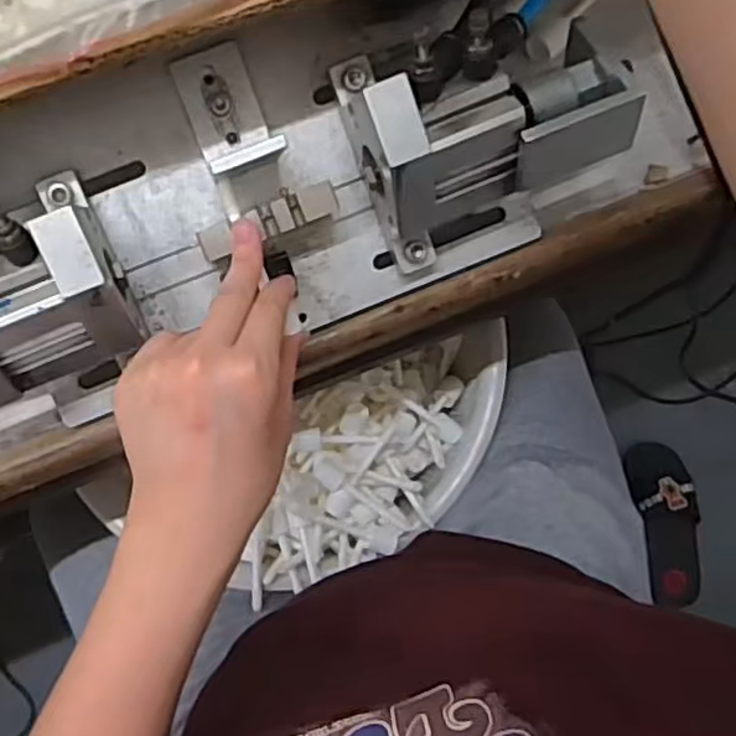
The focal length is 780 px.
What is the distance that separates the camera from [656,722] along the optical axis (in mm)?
275

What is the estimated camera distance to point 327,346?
442 millimetres

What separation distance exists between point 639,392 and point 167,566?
40.52 inches

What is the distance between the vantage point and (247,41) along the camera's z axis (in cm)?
39.3

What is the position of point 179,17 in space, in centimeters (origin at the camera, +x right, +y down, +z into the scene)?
(-7.5, -13.8, 31.1)

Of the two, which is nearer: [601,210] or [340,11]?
[340,11]

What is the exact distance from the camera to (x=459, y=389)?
657mm

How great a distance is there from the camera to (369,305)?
1.426 ft

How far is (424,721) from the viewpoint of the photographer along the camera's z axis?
0.934 feet

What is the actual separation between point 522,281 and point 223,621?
0.34m

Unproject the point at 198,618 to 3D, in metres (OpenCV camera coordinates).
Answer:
(-0.071, 0.106, 0.322)

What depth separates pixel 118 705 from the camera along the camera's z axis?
31.1 centimetres

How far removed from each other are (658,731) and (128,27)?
324 mm

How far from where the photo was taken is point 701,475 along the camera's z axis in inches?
45.59

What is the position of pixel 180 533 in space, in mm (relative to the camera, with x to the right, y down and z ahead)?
(-78, 68, 316)

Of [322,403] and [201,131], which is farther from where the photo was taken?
[322,403]

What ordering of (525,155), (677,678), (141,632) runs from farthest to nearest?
1. (525,155)
2. (141,632)
3. (677,678)

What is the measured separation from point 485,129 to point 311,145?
9.6cm

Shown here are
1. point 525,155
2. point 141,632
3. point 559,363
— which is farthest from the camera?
point 559,363

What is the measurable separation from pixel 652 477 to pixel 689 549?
0.11 m

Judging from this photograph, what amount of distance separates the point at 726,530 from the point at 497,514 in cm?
71.1

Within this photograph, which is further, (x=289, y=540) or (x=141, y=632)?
(x=289, y=540)

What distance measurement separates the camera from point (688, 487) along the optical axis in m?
1.16
